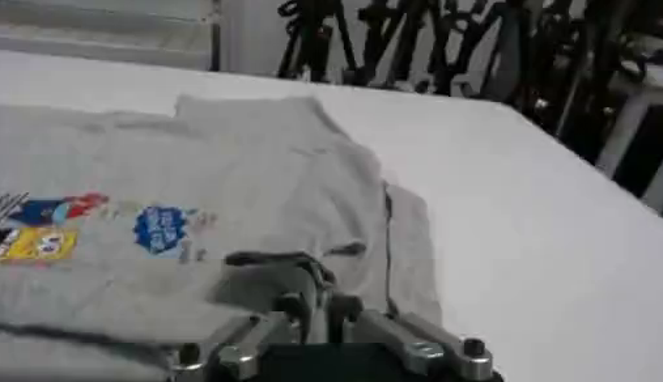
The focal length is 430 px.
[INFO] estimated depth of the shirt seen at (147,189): 331 millimetres
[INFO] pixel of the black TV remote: not found
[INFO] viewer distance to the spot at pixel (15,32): 976 millimetres
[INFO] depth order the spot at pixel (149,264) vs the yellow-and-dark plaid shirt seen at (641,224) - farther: yellow-and-dark plaid shirt not found
